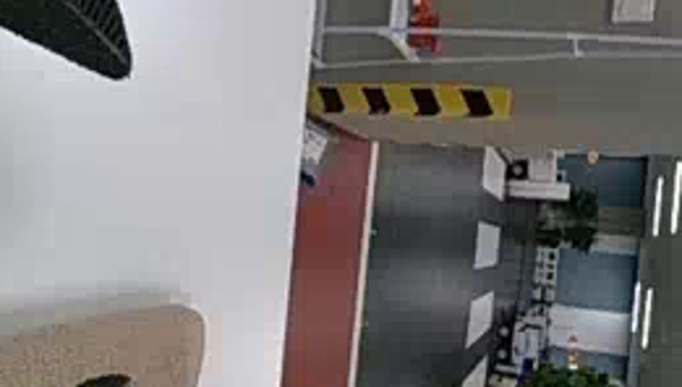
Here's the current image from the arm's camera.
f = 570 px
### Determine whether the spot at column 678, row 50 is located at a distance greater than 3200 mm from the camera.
no

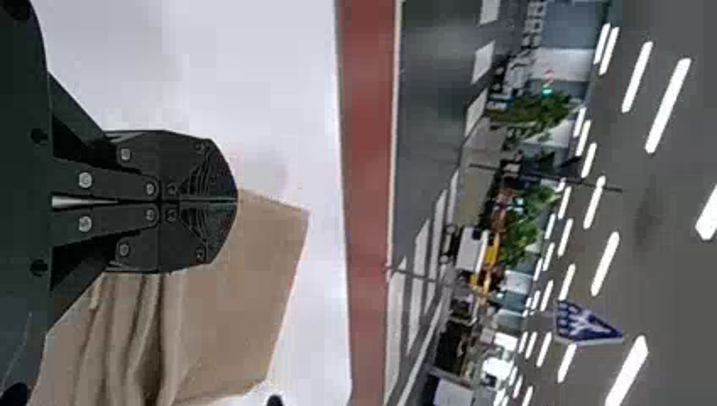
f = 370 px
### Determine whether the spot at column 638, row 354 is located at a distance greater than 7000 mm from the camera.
no

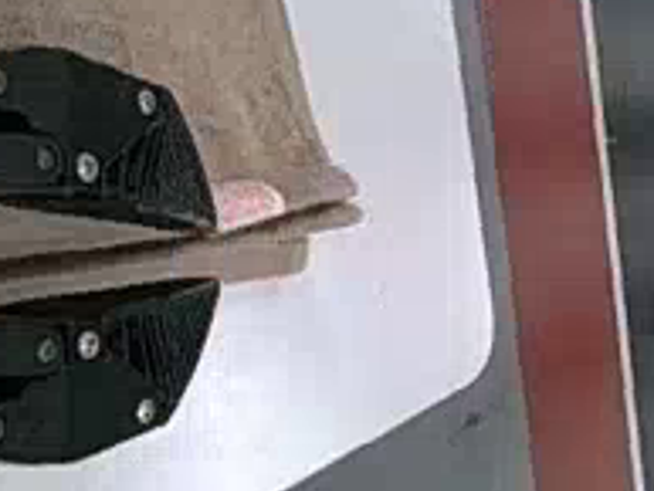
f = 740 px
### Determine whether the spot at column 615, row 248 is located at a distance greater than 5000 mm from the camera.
no

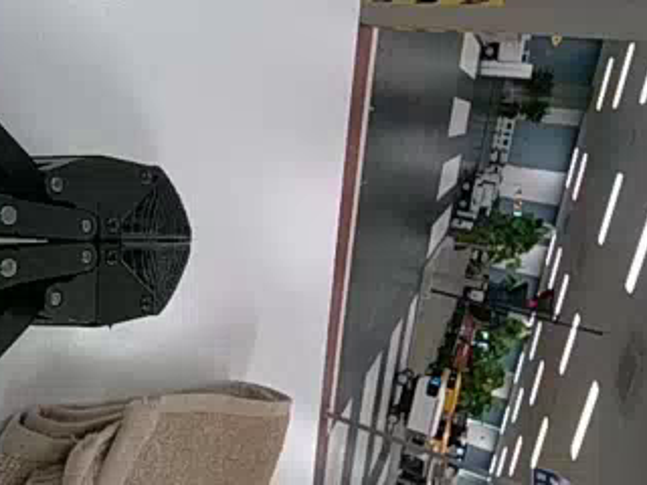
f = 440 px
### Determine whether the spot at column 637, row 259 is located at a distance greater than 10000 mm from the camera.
no

